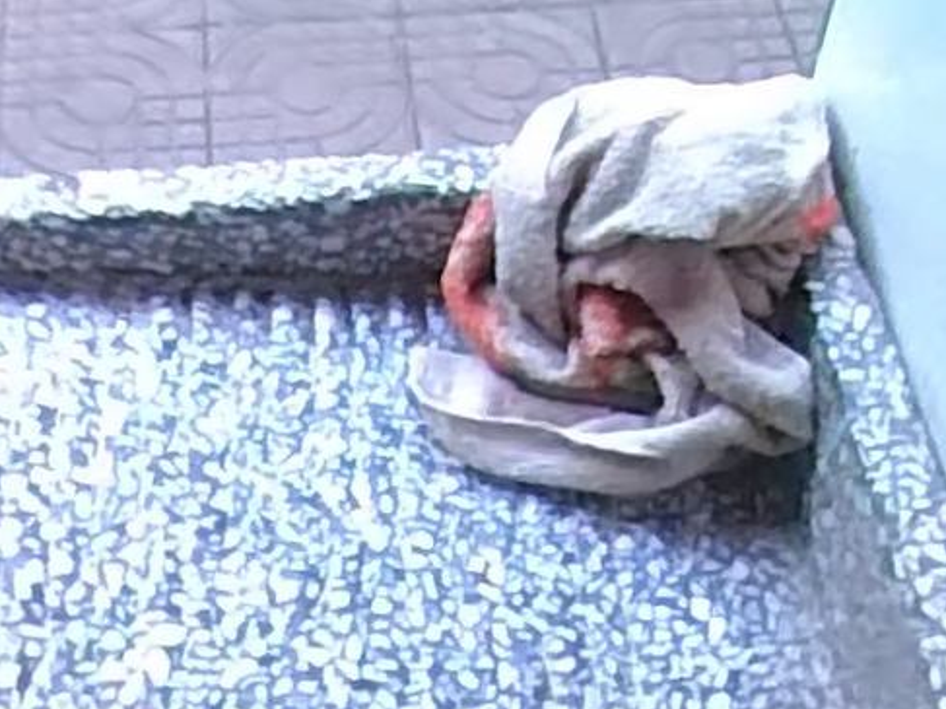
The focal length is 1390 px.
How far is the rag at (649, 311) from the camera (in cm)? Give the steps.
Opposite edges: (407, 366), (811, 366)
Actual size ≈ 15.3 cm
Size in pixels = 811 - 407 = 404 px
Depth = focal length · actual size / size in pixels = 1390 · 15.3 / 404 = 52.6 cm
